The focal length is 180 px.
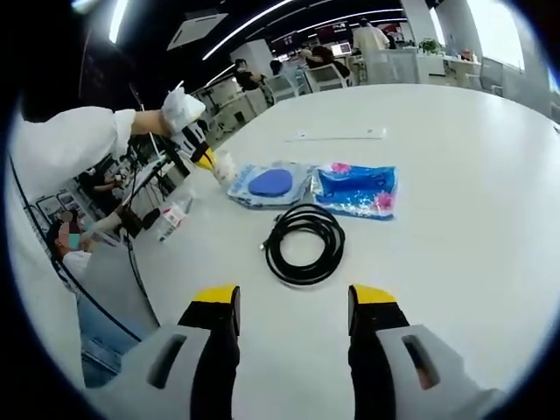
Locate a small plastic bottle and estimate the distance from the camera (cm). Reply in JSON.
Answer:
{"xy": [176, 214], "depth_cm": 42.9}

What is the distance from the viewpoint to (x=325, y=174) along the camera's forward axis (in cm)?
29.7

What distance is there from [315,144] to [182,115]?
323 mm

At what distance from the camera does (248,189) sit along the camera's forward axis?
400 millimetres

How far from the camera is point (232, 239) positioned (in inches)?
12.78

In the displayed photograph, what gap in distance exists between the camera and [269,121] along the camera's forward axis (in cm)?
80.2

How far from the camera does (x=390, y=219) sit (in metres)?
0.227

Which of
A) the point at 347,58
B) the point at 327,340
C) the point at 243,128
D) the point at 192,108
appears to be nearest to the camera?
the point at 327,340

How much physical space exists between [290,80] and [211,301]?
10.207 feet

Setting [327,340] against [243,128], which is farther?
[243,128]

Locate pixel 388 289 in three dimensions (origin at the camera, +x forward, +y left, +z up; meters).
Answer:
(0.167, -0.110, -0.093)

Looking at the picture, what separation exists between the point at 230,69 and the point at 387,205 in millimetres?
5859

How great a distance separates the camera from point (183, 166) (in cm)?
80.1

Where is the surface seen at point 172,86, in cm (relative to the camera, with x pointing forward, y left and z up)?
(359.5, 324.6, 329.8)

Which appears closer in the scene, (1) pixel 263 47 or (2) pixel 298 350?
(2) pixel 298 350

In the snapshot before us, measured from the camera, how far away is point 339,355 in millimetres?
136

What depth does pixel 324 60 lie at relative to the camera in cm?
188.6

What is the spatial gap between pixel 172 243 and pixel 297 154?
0.396 metres
